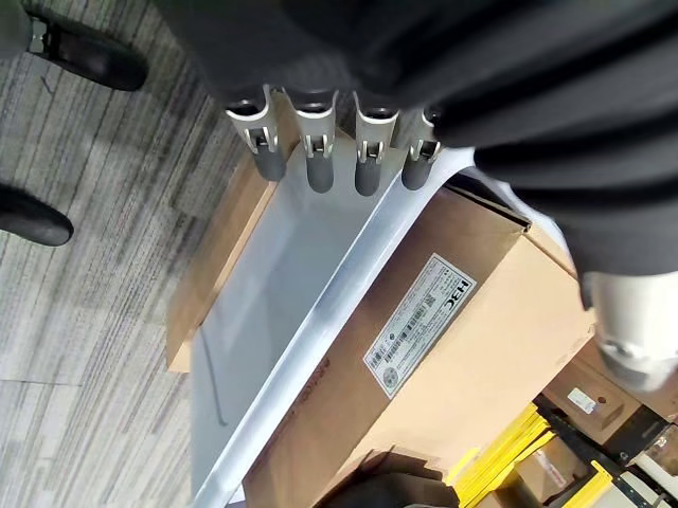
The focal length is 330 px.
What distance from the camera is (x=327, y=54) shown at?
0.060 m

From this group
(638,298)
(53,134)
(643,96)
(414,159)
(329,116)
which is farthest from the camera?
(53,134)

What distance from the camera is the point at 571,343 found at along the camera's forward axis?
388 millimetres

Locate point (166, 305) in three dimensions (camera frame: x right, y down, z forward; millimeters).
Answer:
(-365, 64, 674)

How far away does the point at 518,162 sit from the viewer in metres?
0.073

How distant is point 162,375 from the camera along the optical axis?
30.33 inches

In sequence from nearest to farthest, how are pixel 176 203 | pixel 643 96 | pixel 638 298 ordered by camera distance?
pixel 643 96
pixel 638 298
pixel 176 203

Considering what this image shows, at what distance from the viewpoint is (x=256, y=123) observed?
0.116 m

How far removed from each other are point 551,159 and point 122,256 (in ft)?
2.245

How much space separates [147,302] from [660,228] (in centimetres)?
74.6

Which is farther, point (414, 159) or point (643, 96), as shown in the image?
point (414, 159)

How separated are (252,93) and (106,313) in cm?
71.2

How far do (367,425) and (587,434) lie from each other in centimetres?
164.0

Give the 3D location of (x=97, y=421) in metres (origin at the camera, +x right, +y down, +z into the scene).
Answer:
(-0.577, 0.345, 0.770)

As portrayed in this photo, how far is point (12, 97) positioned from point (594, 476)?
2.067m

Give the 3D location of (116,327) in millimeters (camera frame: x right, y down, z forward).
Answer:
(-458, 107, 660)

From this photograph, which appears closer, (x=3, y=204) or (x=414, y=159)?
(x=414, y=159)

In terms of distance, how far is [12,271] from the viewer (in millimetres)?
535

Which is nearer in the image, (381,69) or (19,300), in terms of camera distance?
(381,69)

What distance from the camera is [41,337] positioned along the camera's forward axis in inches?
24.20

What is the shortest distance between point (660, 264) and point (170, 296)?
0.732 meters

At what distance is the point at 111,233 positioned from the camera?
563mm

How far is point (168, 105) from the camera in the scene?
1.636ft
